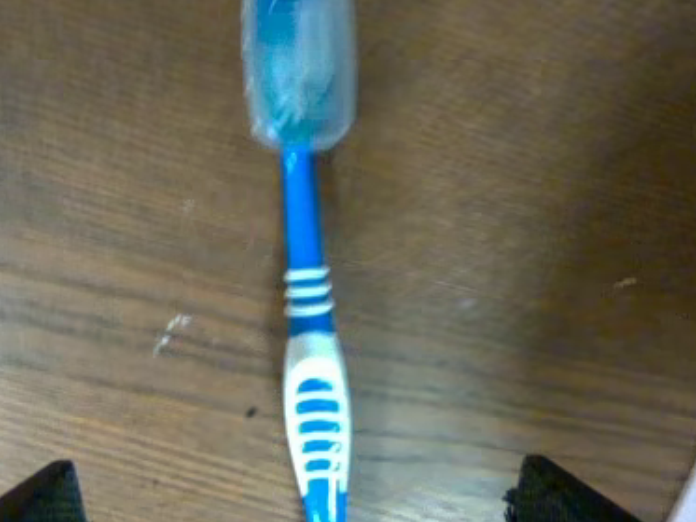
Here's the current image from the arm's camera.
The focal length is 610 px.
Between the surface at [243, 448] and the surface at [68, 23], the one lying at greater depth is the surface at [243, 448].
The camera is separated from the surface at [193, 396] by thirteen centimetres.
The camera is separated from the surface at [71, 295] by thirteen centimetres.
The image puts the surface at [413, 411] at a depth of fourteen centimetres.
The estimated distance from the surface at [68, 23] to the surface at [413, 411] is eleven centimetres.
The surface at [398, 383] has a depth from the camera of fourteen centimetres.
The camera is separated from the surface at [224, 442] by fourteen centimetres.
